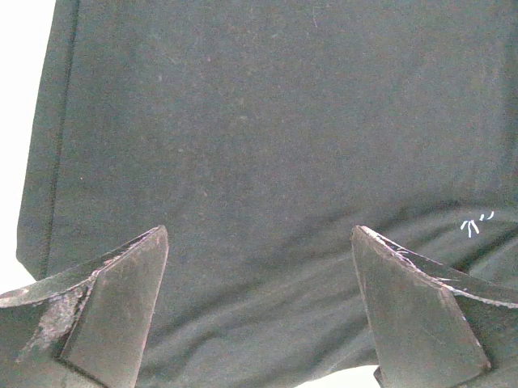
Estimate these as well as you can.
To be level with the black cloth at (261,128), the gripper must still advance 12 cm.
